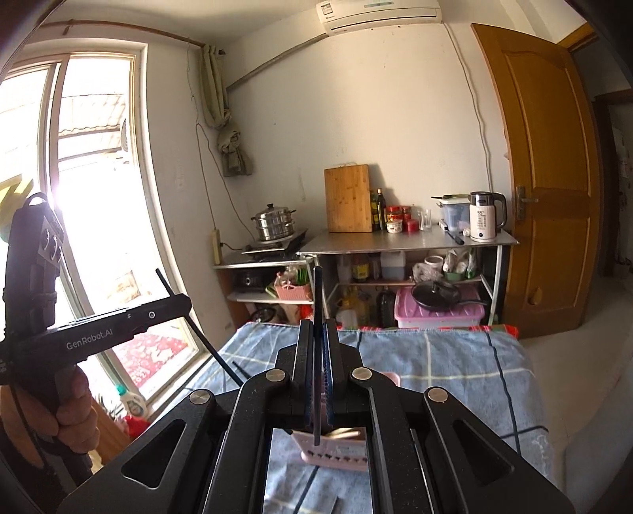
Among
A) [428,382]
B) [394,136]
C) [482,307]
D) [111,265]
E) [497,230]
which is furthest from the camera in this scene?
[111,265]

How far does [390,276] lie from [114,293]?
399.4cm

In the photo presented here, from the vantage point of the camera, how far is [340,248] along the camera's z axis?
133.7 centimetres

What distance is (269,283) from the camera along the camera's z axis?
1.631m

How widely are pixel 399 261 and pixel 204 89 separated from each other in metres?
1.878

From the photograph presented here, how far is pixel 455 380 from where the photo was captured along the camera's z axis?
0.391 meters

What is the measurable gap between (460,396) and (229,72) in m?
2.394

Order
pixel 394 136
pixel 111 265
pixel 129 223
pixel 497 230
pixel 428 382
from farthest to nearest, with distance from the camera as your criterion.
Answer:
pixel 111 265
pixel 129 223
pixel 394 136
pixel 497 230
pixel 428 382

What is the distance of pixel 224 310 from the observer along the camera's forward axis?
169.7cm

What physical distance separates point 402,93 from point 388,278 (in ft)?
4.146

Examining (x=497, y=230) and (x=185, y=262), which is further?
(x=185, y=262)

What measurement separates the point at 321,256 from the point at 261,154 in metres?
0.962

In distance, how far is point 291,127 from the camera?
61.59 inches

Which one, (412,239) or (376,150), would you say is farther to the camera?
(376,150)

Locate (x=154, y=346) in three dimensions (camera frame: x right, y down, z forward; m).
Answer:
(-1.527, 0.775, 1.869)

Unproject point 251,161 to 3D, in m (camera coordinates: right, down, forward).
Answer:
(-0.500, -0.818, 1.757)

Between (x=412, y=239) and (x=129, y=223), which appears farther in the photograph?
(x=129, y=223)

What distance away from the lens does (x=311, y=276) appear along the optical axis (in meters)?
1.384

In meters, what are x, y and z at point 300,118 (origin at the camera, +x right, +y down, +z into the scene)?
(-0.100, -1.053, 1.521)

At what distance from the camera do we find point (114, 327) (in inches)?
4.00

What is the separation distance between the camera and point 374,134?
4.603 ft

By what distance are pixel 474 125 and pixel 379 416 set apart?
68.87 inches

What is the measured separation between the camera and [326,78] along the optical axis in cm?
134.2
